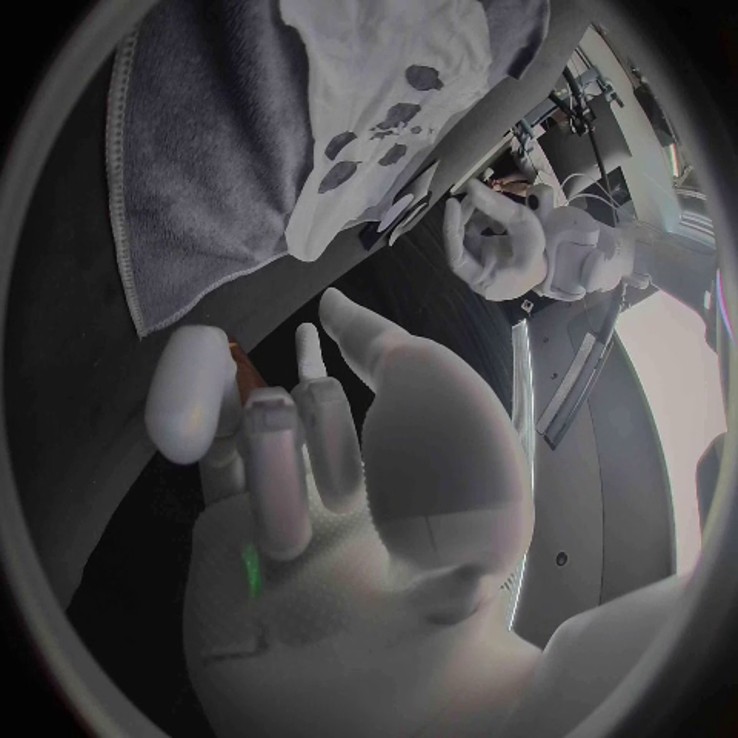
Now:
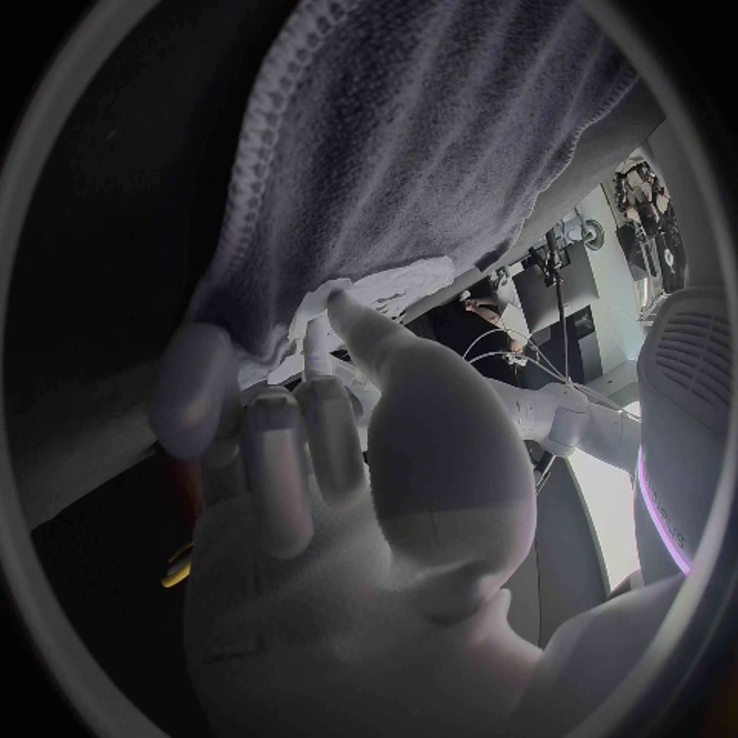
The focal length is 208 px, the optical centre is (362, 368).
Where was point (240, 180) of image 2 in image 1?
moved
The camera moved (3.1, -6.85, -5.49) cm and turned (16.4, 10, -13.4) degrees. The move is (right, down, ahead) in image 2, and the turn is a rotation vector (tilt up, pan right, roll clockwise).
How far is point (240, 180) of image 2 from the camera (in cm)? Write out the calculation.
Same point in image 1: it moved, so can't triangulate
Estimated depth ≈ 2.8 cm
